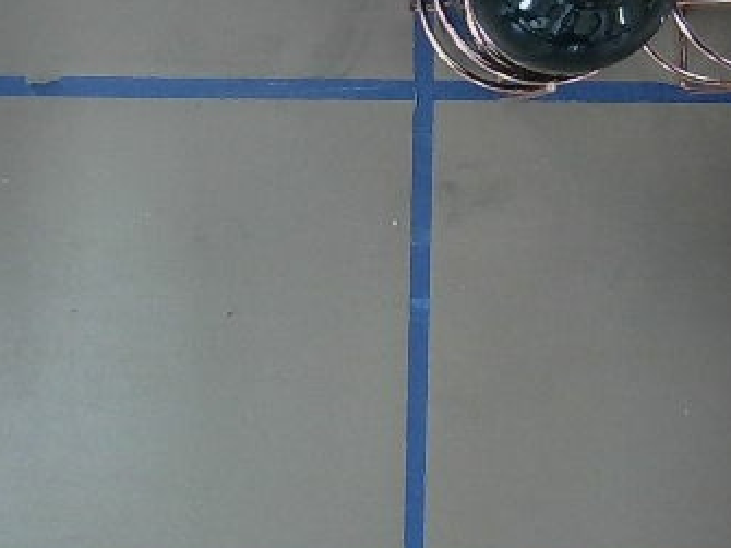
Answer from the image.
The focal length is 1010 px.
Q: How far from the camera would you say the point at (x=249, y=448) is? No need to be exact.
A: Around 0.50 m.
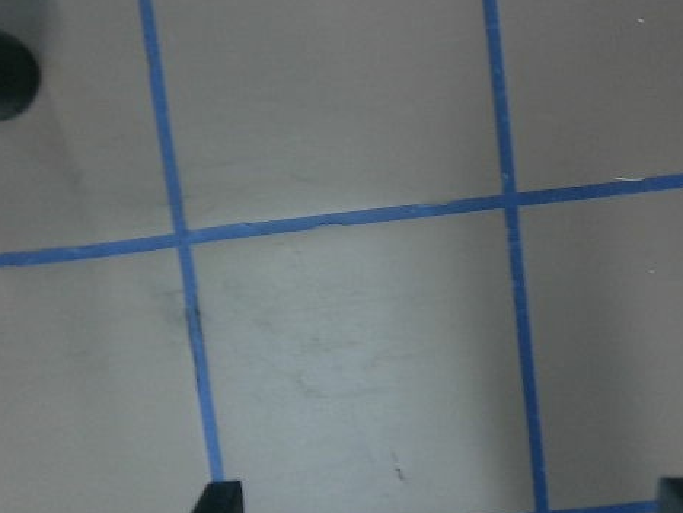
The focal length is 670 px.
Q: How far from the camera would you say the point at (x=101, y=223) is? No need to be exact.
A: Around 0.51 m.
